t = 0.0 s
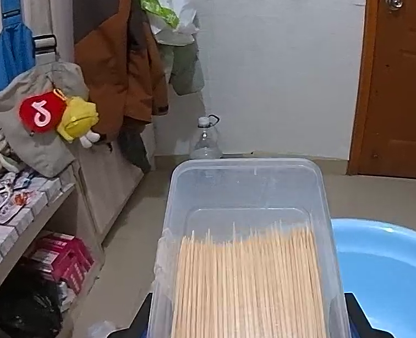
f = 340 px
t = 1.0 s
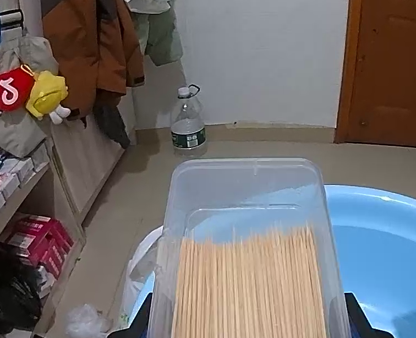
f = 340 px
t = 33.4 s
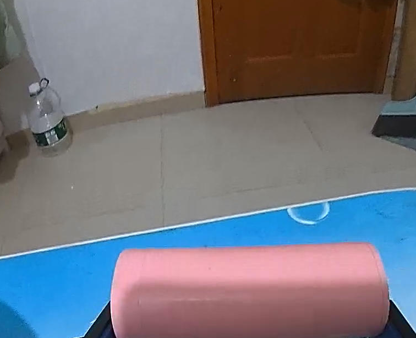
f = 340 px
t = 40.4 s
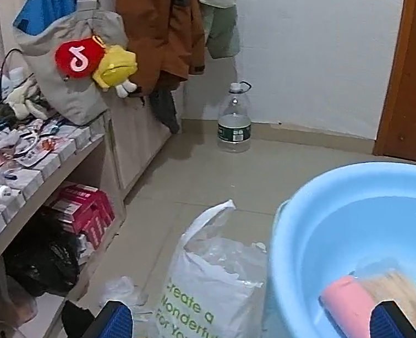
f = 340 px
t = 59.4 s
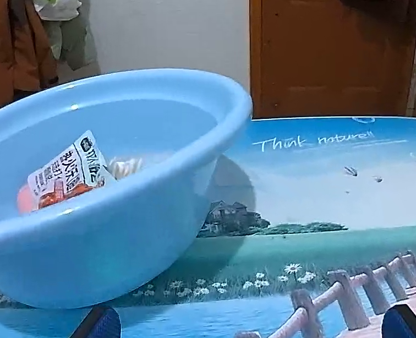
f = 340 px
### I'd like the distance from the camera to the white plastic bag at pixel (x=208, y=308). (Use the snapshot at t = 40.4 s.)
From where the picture was taken, the white plastic bag at pixel (x=208, y=308) is about 0.60 m away.

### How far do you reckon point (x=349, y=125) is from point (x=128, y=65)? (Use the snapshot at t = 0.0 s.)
The direct distance between point (x=349, y=125) and point (x=128, y=65) works out to 1.09 m.

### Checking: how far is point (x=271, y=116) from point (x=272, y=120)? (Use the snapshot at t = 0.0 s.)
The distance separating point (x=271, y=116) and point (x=272, y=120) is roughly 0.02 m.

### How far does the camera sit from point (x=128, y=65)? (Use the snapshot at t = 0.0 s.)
The estimated depth of point (x=128, y=65) from the camera is 0.94 m.

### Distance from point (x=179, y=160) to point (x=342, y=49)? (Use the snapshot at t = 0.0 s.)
Taking depth into account, point (x=342, y=49) and point (x=179, y=160) are 0.97 m apart.

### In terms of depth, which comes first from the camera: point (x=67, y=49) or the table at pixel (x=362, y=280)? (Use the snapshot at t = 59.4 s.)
Between point (x=67, y=49) and the table at pixel (x=362, y=280), the one that comes first in depth is the table at pixel (x=362, y=280).

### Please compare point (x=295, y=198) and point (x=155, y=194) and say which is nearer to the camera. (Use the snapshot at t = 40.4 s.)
Weighing point (x=295, y=198) against point (x=155, y=194) for camera distance, the nearer is point (x=295, y=198).

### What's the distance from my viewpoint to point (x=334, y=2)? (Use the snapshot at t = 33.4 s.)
The distance from the camera to point (x=334, y=2) is 1.27 m.

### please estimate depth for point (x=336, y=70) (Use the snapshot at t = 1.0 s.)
The depth of point (x=336, y=70) is 1.42 m.

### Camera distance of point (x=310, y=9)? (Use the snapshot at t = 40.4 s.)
Point (x=310, y=9) has a depth from the camera of 1.34 m.

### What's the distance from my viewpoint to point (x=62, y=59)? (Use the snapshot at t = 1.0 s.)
The distance between the lens and point (x=62, y=59) is 0.83 m.

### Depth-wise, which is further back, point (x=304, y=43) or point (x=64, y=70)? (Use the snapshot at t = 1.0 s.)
Comparing point (x=64, y=70) and point (x=304, y=43), the more distant object is point (x=304, y=43).

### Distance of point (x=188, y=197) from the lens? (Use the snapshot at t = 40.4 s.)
The camera is separated from point (x=188, y=197) by 1.33 m.

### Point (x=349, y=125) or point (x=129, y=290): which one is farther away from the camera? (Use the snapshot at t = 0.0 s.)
Measured from the camera, the farther of point (x=349, y=125) and point (x=129, y=290) is point (x=349, y=125).

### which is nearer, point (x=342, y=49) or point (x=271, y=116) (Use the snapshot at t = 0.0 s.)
Comparing point (x=342, y=49) and point (x=271, y=116), the smaller distance from the camera belongs to point (x=342, y=49).

